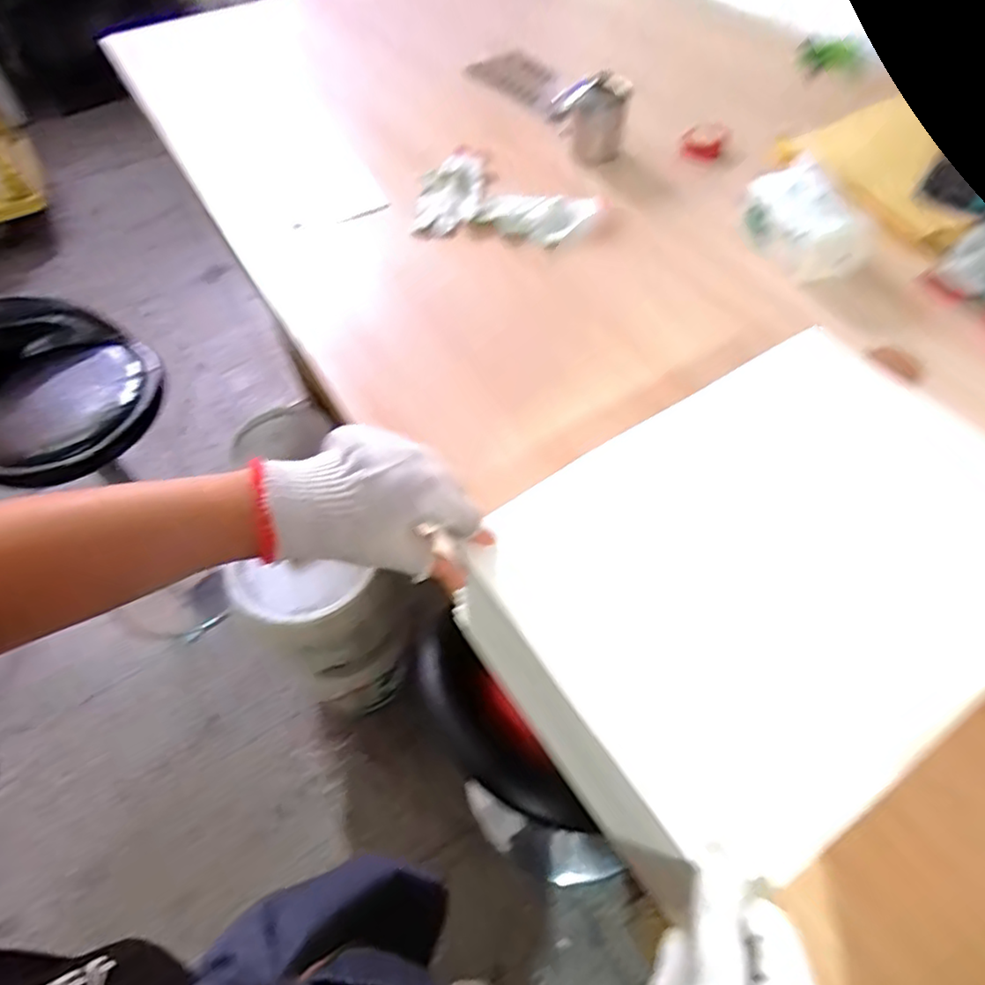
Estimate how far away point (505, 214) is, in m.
0.956
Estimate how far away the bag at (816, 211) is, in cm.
84.3
